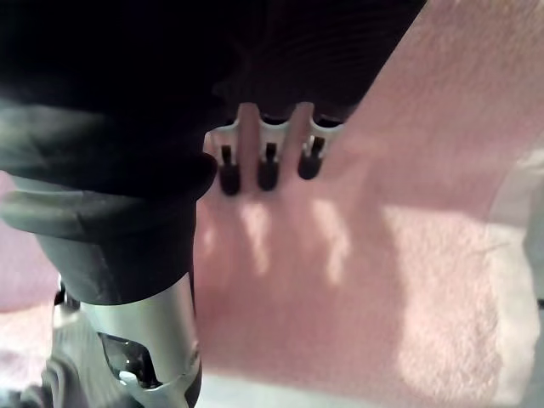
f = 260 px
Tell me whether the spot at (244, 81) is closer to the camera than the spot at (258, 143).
Yes
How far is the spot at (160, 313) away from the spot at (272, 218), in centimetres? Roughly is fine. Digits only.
11
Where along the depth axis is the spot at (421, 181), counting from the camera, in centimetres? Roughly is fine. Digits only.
16
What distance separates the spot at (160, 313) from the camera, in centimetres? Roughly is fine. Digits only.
8
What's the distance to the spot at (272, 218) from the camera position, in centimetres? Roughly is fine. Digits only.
17
